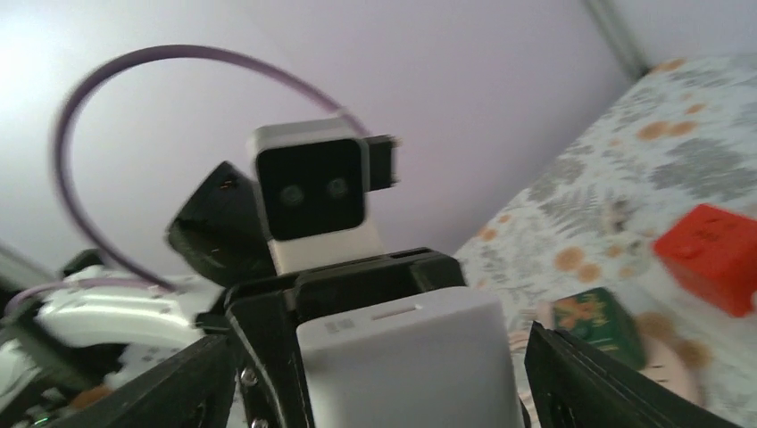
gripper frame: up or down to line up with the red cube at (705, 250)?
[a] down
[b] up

[a]

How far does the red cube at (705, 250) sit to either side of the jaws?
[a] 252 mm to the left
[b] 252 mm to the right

[b]

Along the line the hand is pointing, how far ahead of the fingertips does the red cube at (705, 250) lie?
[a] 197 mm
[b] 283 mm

[a]

